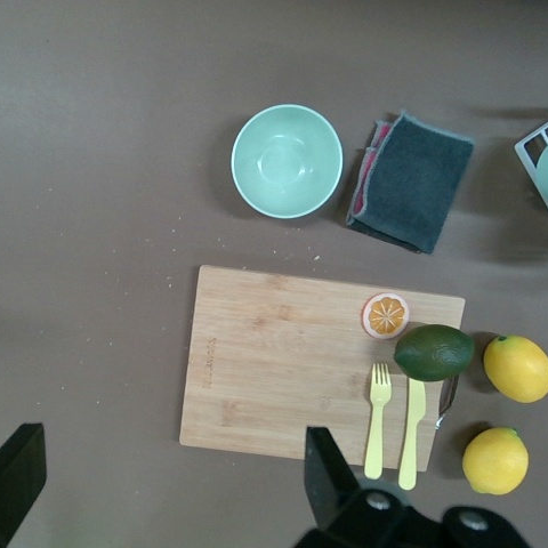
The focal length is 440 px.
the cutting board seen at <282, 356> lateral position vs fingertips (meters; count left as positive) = -0.107
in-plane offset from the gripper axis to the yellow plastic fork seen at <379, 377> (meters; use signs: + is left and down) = (-0.226, 0.109)
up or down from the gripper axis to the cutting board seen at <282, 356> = down
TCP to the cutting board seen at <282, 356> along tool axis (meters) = 0.378
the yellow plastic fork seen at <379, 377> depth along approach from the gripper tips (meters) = 0.368
